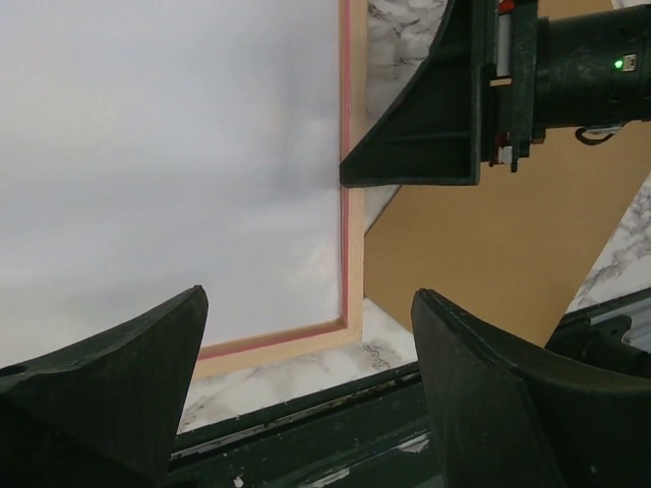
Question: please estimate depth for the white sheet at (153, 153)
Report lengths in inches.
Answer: 9.7

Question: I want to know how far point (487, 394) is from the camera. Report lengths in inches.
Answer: 3.2

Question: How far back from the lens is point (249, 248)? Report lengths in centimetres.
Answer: 28.9

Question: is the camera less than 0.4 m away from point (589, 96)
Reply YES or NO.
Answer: YES

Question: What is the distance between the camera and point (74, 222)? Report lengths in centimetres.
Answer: 23.5

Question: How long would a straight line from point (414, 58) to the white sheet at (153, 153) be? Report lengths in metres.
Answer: 0.217

